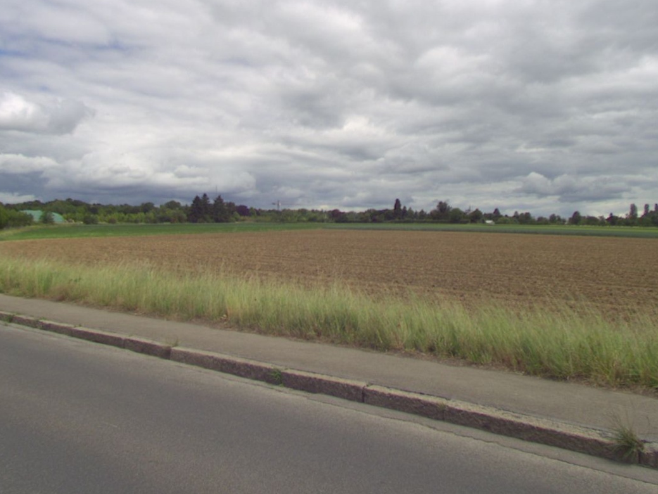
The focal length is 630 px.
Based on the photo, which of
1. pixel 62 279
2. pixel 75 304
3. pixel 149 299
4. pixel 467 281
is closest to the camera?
pixel 149 299

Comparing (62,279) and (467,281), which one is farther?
(467,281)

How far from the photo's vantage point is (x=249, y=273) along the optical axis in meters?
33.3

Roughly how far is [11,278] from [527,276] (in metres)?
26.4

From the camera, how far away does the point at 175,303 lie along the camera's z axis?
10543 mm

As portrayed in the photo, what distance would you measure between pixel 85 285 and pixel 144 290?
1881mm

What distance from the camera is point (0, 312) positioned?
10.5 metres

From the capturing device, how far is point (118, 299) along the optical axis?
11.4m

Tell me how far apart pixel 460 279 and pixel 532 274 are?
20.2 ft

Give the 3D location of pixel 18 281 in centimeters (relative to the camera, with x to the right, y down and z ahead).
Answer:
(-707, 76, 1409)

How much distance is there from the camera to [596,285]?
29.8 meters

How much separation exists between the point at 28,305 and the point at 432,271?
26.9 meters

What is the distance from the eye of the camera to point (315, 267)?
37133 millimetres

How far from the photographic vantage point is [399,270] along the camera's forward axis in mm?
36075

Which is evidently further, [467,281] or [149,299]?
[467,281]

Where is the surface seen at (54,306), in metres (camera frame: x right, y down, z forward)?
(-5.17, 1.09, 11.69)

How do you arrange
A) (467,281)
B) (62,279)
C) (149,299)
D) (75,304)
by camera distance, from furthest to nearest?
(467,281) → (62,279) → (75,304) → (149,299)

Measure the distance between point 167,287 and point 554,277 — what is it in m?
26.7

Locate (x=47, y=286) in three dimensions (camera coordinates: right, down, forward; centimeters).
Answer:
(-607, 82, 1335)

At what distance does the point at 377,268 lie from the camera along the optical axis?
122 feet

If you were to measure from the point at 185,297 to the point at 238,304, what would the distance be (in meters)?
1.65

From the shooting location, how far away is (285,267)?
121 ft

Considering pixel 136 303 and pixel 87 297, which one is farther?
pixel 87 297
